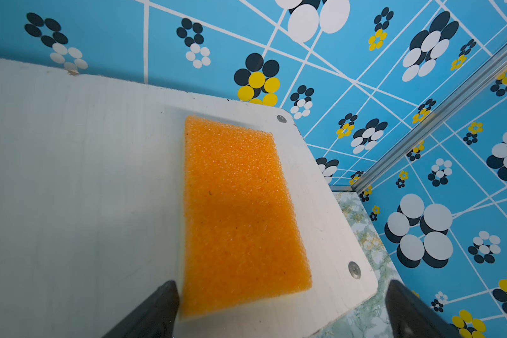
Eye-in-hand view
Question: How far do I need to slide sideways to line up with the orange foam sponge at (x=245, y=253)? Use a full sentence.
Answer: The lateral offset of the orange foam sponge at (x=245, y=253) from the gripper fingertips is 1.8 cm to the left.

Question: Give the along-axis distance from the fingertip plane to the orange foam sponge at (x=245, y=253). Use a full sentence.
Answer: Along the gripper's pointing direction, the orange foam sponge at (x=245, y=253) lies ahead of the fingertips by 2.1 cm.

